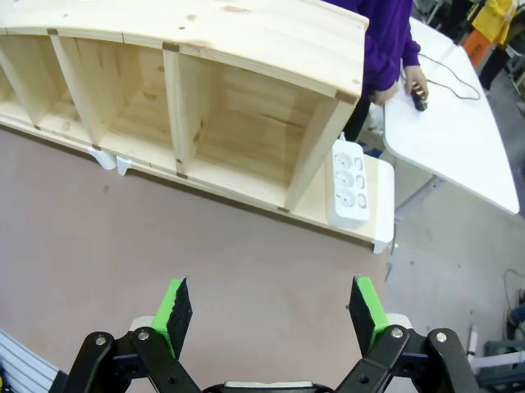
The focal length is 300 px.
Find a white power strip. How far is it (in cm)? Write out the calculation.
Pixel: (347, 196)
Edges: (326, 184), (366, 183)
Apparent size = √((366 - 326)² + (184 - 183)²) = 40 px
Physical size ≈ 7.6 cm
Depth = focal length · physical size / apparent size = 300 · 7.6 / 40 = 57.0 cm
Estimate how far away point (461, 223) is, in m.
1.814
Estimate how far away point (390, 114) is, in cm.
81.2
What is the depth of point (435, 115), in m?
0.869
